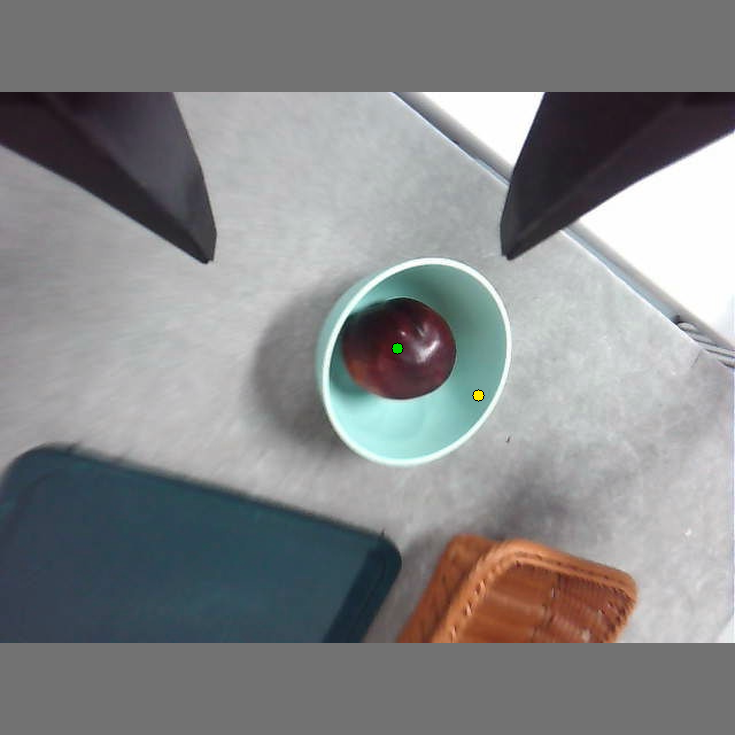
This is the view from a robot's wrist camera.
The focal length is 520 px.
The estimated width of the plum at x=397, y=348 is 64 millimetres.
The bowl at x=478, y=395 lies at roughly 318 millimetres from the camera.
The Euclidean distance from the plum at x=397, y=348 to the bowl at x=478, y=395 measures 72 millimetres.
